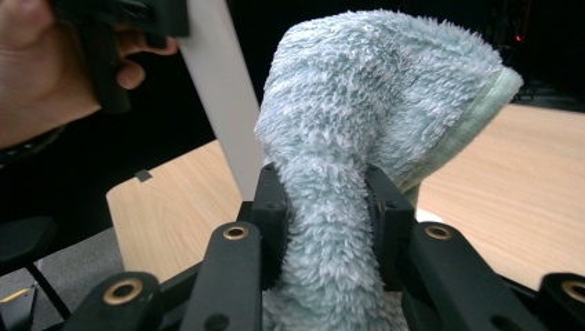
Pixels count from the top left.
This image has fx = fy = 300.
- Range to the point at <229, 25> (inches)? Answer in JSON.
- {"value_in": 6.8}
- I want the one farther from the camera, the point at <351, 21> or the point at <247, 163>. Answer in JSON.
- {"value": "point at <247, 163>"}
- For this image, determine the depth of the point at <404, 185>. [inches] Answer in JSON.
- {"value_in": 4.3}
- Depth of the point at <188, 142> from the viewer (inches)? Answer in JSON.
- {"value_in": 45.5}
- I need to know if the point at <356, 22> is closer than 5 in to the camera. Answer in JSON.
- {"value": true}
